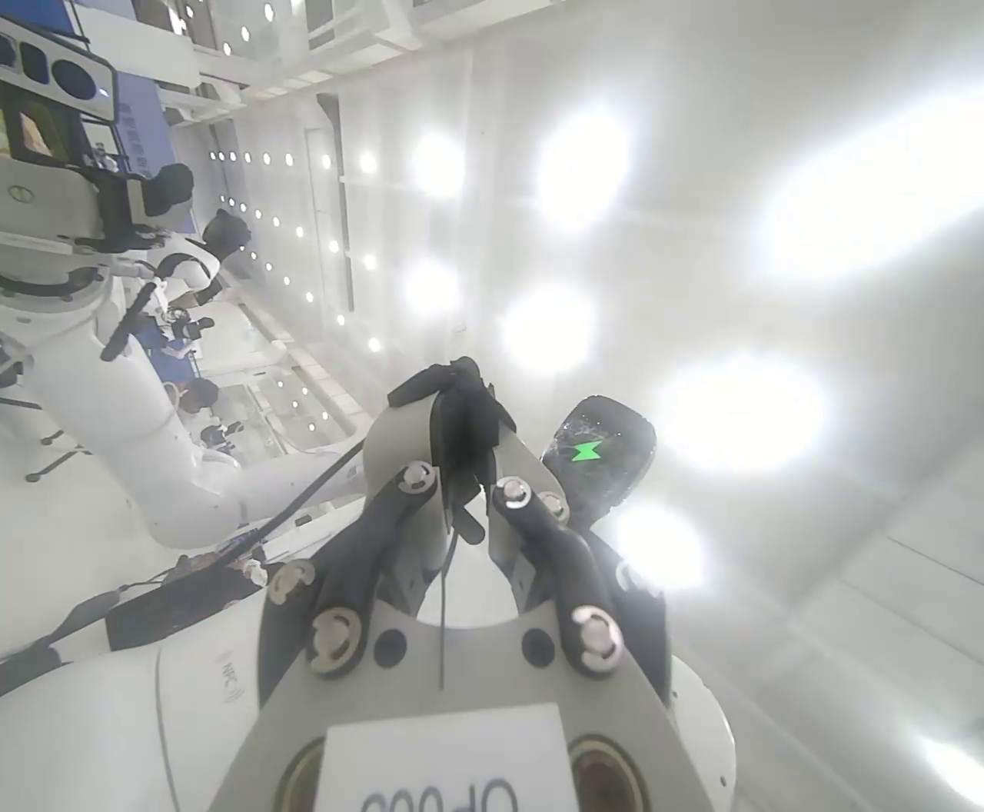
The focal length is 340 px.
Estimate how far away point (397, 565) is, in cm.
7.9
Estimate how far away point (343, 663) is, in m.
0.055
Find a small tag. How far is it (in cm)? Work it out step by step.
Pixel: (503, 760)
Opposite edges: (323, 758), (568, 758)
Size in pixels = 568 - 323 = 245 px
True size ≈ 3.1 cm
Distance = focal length × true size / size in pixels = 340 × 3.1 / 245 = 4.3 cm
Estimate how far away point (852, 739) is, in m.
3.168
